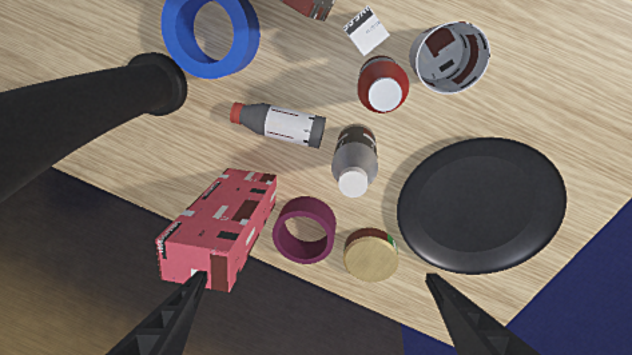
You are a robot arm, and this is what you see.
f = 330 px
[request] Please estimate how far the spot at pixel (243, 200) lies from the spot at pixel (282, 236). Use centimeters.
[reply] 12.1 cm.
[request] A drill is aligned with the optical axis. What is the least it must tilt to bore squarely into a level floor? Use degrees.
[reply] 25 degrees.
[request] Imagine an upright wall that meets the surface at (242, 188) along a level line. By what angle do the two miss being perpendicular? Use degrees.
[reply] 90 degrees.
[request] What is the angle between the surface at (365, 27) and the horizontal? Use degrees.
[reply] 0 degrees.
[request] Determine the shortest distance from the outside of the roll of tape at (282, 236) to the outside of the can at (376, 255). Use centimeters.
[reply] 2.1 cm.
